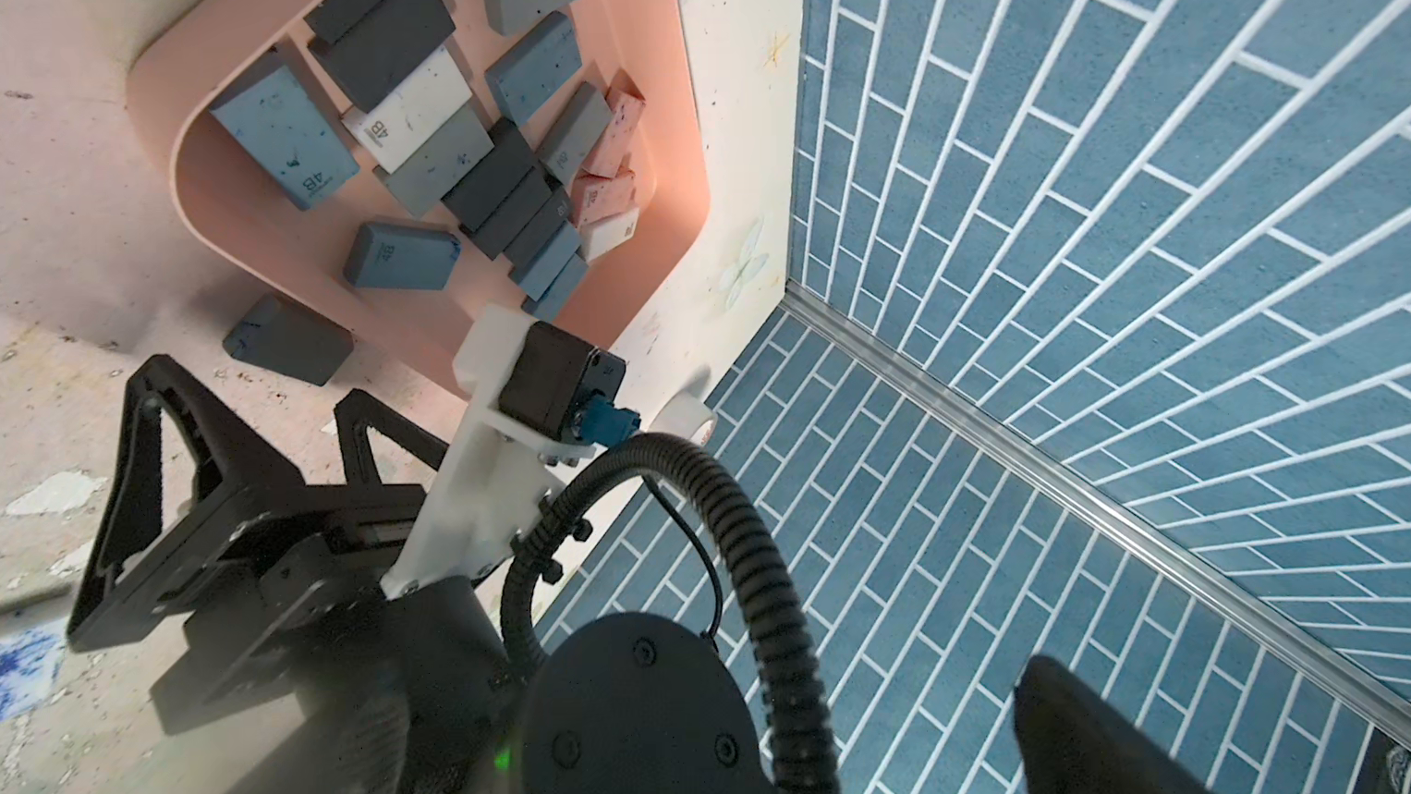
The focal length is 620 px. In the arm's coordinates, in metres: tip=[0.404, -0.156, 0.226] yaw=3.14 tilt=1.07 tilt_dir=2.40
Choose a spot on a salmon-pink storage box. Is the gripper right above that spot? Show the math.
Salmon-pink storage box: pixel (154, 79)
Where the gripper would land: (25, 55)
Error right in the picture: about 0.015 m
Error up in the picture: about -0.009 m
Picture right, in the arm's axes = (cos(yaw), sin(yaw)) = (cos(3.14), sin(3.14)) = (-1.000, 0.002)
Picture up, in the arm's axes = (-sin(yaw), cos(yaw)) = (-0.002, -1.000)
Move = error right * picture right + error up * picture up = 0.015 * (-1.000, 0.002) + (-0.009) * (-0.002, -1.000) = (-0.015, 0.009) m
New position = tip + move = (0.404, -0.156) + (-0.015, 0.009) = (0.389, -0.147) m
Length of the move = sqrt((-0.015)^2 + 0.009^2) = 0.017 m
Lined up (within 0.02 m)? 0.017 < 0.02, so yes
